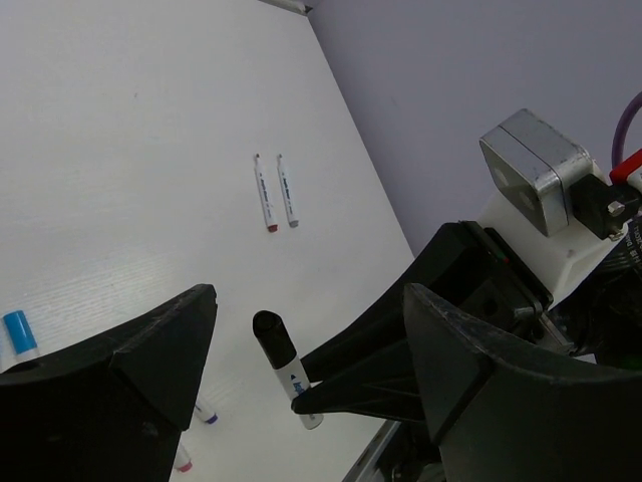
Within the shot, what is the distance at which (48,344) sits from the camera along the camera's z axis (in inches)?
11.59

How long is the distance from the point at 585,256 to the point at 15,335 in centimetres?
35.4

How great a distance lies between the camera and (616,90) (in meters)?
0.579

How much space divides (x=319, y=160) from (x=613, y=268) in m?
0.500

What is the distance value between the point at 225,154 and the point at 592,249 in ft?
1.397

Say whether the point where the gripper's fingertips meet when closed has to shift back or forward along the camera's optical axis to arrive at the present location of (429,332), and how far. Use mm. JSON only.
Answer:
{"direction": "back", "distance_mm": 37}

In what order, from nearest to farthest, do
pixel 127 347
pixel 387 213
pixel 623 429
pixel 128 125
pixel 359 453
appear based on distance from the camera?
pixel 623 429 → pixel 127 347 → pixel 128 125 → pixel 359 453 → pixel 387 213

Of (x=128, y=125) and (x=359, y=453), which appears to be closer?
(x=128, y=125)

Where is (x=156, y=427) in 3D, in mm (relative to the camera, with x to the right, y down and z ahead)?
(-41, 45, 97)

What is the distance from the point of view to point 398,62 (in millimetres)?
744

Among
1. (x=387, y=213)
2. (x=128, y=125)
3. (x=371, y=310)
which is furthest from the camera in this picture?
(x=387, y=213)

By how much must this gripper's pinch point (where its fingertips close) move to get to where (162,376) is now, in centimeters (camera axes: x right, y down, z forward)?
(-3.6, 1.7, -5.0)

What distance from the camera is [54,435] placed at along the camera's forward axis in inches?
2.39

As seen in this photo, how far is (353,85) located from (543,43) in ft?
1.129

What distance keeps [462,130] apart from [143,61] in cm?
53.2

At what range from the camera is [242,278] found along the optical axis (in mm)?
452

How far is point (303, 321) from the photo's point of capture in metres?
0.500

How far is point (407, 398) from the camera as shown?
20.6 centimetres

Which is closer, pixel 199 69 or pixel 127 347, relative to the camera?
pixel 127 347

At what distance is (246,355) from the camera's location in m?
0.421

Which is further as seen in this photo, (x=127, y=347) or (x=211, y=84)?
(x=211, y=84)

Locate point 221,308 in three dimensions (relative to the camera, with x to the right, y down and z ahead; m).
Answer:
(-0.109, 0.066, 0.418)

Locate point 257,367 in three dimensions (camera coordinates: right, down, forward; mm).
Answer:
(-72, 131, 426)

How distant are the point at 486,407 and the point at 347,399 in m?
0.133

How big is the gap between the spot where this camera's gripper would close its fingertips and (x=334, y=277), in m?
0.429

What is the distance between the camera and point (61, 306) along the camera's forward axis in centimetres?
30.9

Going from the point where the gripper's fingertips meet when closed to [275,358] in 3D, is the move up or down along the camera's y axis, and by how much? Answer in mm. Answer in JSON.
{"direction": "down", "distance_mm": 33}
